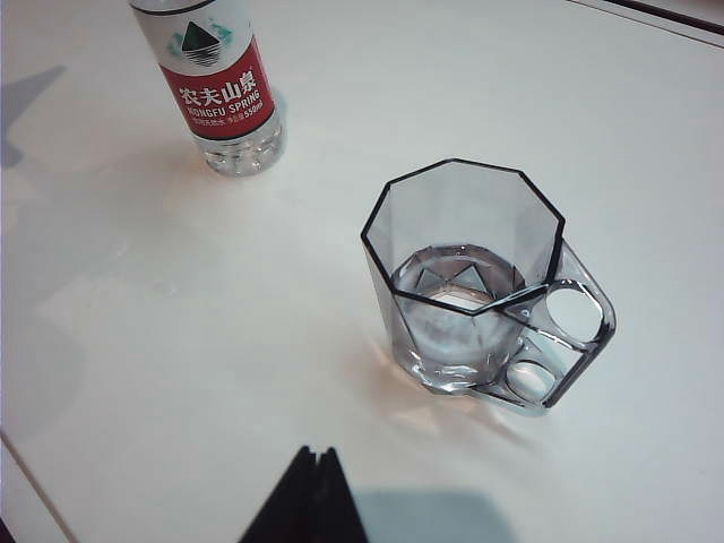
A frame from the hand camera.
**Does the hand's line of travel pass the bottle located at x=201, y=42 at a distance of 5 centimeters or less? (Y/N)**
N

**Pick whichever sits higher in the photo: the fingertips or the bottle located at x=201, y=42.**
the bottle located at x=201, y=42

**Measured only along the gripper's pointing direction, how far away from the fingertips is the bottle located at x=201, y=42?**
approx. 24.3 centimeters

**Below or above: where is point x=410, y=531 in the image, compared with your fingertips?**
below

